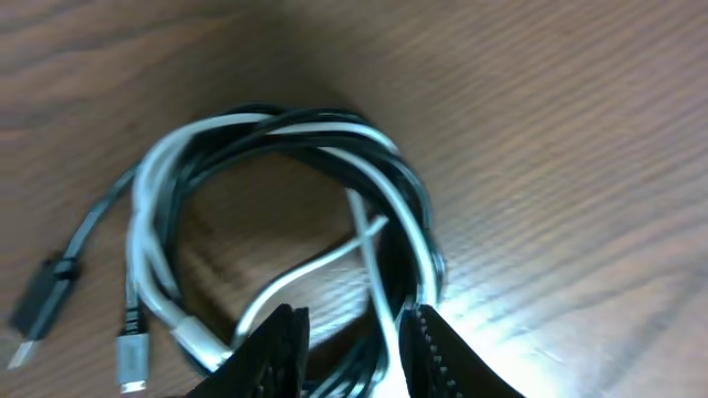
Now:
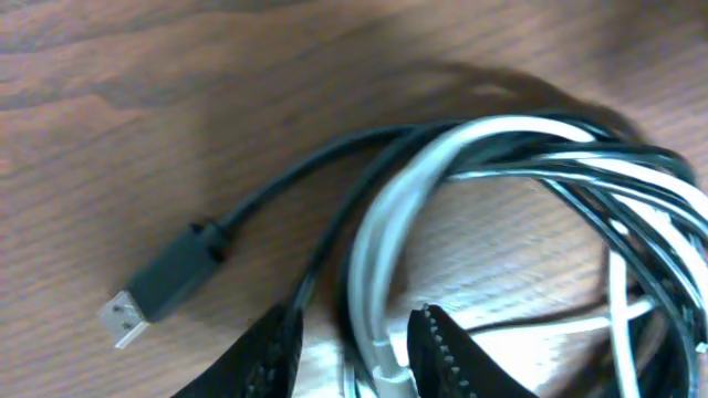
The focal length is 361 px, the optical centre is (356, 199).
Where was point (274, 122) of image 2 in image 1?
[120, 129]
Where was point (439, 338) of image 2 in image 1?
on the gripper
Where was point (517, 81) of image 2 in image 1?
[298, 74]
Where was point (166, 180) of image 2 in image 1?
[43, 184]
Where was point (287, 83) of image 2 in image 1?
[125, 99]
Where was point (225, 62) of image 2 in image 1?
[76, 89]
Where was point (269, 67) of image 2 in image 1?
[110, 89]
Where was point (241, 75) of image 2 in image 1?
[90, 97]
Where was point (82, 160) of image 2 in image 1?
out of view
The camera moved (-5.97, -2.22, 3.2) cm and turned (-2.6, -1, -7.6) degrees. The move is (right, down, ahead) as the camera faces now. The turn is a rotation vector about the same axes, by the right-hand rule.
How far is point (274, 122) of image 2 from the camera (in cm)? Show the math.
In image 1: (120, 129)
Lens distortion: small
Without the rotation = (120, 129) rotated by (2.6, 1, 7.6) degrees = (139, 82)
Disparity in x = 139 - 274 = -135 px
Pixels from centre = 139 - 356 = -217 px
Depth = (focal length · move right - pixels from centre · move ahead) / disparity = (361 · (-5.97) - (-217) · 3.2) / (-135) = (-2155.17 - (-694.4)) / (-135) = -1460.77 / (-135) = 10.8 cm
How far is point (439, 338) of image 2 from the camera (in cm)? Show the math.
In image 1: it moves with the camera, so can't triangulate
Depth by eye ≈ 7.3 cm
